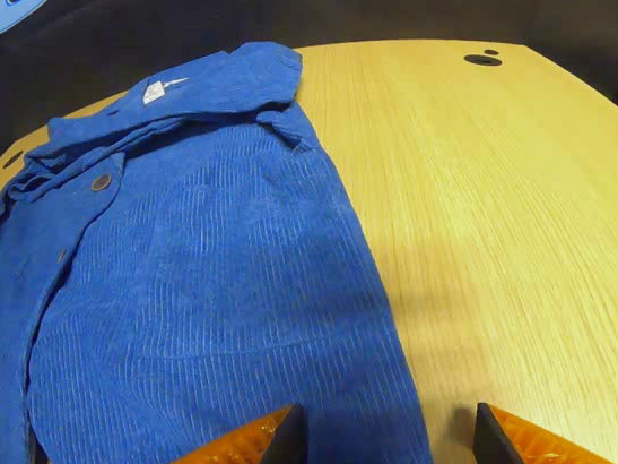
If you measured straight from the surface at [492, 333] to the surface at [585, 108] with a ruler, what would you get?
37.9 cm.
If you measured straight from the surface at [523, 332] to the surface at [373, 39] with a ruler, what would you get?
59.9 cm.
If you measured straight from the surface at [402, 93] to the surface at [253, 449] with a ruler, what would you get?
39.3 cm.
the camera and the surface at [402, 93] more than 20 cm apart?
Yes.
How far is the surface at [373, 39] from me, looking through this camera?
55.1 cm.
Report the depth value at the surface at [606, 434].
9.9 cm.
